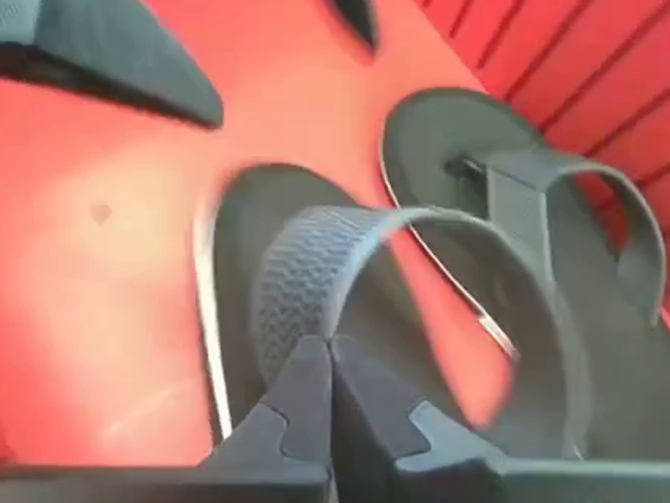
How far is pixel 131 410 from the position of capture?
0.941 ft

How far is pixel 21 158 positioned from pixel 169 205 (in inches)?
4.04

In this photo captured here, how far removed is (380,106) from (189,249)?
0.164 metres

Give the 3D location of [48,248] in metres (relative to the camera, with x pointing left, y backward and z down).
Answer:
(0.180, -0.304, -0.002)

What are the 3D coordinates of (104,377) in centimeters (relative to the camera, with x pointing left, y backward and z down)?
(13.6, -28.9, 7.5)

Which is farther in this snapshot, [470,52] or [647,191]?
[470,52]

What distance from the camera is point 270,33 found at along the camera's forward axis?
0.366m

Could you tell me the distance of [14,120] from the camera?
1.057ft

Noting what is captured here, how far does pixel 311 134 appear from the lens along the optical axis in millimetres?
352

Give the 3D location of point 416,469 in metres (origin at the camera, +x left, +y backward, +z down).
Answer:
(-0.009, -0.057, 0.024)

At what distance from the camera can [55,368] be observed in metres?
0.285

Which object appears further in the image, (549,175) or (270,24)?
(270,24)

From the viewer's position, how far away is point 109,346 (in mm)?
295

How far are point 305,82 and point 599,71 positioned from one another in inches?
7.01

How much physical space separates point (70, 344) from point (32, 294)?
0.131 feet

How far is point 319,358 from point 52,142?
309 millimetres

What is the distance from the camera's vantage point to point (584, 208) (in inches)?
12.74

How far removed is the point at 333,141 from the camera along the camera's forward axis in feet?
1.157

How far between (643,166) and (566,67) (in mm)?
70

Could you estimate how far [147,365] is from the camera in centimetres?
29.6

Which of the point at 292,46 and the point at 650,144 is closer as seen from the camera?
the point at 650,144
